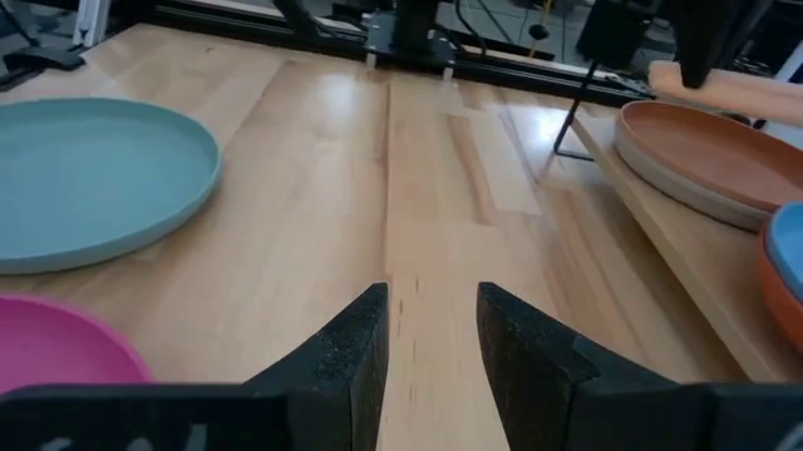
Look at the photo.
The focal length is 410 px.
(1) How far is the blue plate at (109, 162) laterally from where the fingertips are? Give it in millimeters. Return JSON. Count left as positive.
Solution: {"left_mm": 218}
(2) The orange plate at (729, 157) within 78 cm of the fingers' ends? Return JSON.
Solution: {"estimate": true}
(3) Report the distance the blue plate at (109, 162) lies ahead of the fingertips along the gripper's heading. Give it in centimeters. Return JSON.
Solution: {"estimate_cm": 19.0}
